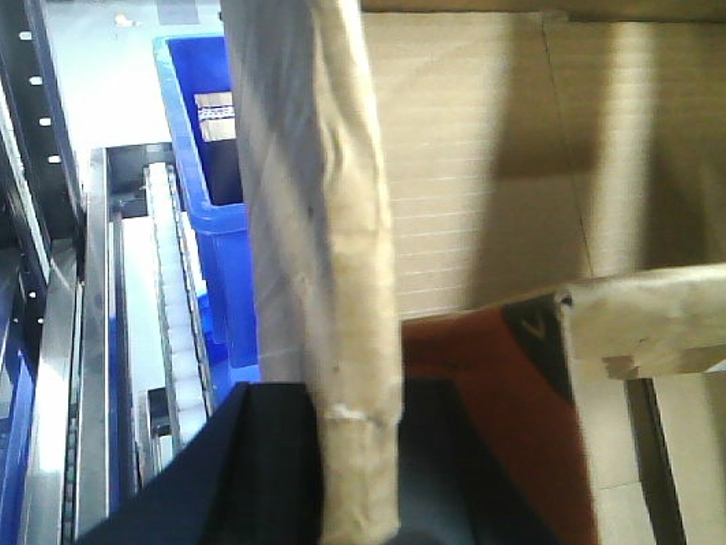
estimated depth of the point at (382, 346) (cm) = 8.1
range offset the point at (616, 526) behind the point at (455, 370) (cm) = 16.0
the point at (34, 30) depth from viewpoint (cm) = 66.5
